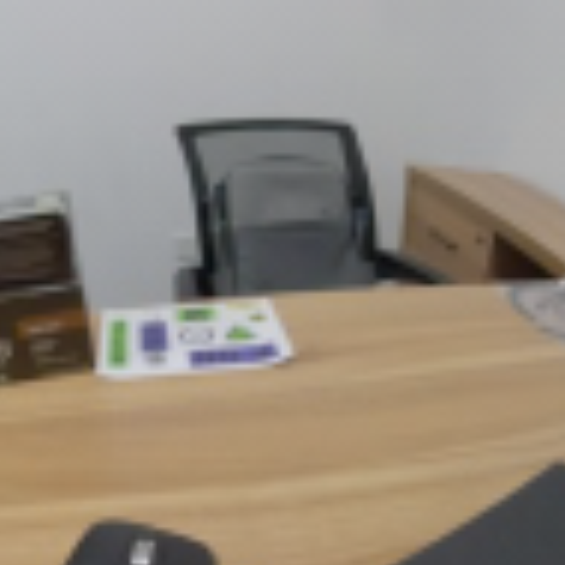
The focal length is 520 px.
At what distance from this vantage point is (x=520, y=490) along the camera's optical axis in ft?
1.27

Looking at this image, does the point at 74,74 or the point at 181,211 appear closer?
the point at 74,74

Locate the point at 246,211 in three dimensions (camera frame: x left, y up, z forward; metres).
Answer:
(0.063, 0.138, 1.005)

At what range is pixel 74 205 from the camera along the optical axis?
1.58m

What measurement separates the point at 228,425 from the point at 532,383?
1.164ft

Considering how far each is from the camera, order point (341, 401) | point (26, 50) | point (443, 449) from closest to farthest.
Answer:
point (443, 449) → point (341, 401) → point (26, 50)

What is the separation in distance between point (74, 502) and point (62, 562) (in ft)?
0.18

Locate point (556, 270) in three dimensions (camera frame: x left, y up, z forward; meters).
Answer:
(-0.568, 0.061, 0.950)

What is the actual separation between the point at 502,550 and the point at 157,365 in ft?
1.21

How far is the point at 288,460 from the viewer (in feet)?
1.32

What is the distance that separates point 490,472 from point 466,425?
0.06 metres

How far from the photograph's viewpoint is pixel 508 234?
1106 mm

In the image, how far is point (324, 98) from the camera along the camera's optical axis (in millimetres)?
1684

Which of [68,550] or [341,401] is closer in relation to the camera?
[68,550]

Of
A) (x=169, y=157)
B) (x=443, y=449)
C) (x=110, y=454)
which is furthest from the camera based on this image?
(x=169, y=157)

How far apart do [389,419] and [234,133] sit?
32.07 inches

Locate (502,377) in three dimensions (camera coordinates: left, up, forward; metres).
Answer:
(-0.252, -0.088, 0.541)

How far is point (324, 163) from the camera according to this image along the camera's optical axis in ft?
3.54

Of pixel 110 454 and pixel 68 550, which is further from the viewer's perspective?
pixel 110 454

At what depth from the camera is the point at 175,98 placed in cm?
155.2

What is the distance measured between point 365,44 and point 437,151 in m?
0.47

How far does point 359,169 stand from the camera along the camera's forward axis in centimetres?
119.4

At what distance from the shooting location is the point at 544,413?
490 mm
